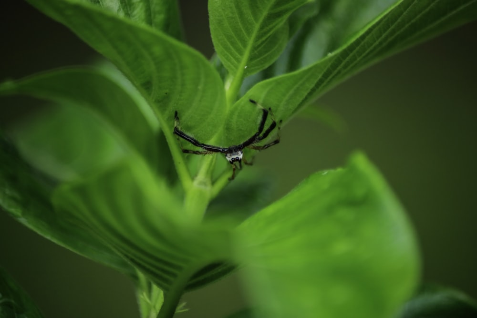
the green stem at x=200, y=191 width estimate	0.2 inches
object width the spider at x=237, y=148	1.0 inches
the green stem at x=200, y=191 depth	6.6 inches
